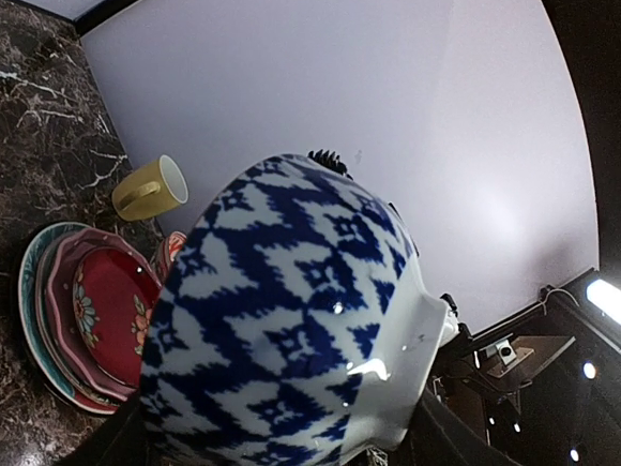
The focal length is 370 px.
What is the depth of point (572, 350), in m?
0.59
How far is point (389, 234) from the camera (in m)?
0.08
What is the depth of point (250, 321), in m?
0.06
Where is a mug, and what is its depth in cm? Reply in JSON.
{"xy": [155, 188], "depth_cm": 49.3}
